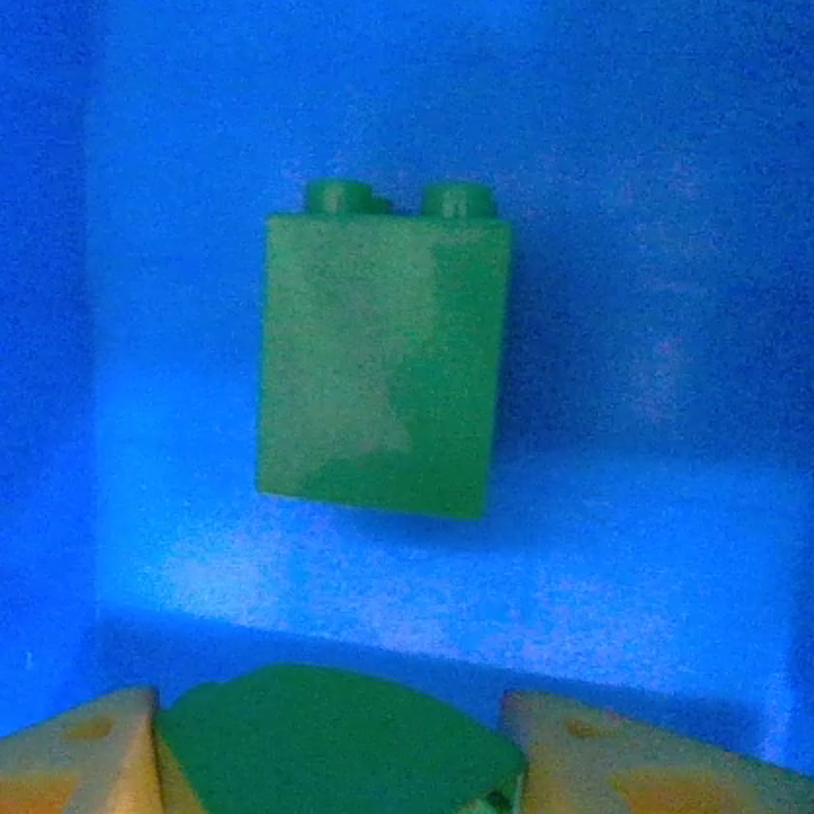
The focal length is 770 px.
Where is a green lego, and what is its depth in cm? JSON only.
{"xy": [384, 302], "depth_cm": 9.6}
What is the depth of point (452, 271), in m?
0.09
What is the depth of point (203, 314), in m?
0.14
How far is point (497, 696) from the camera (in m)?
0.14
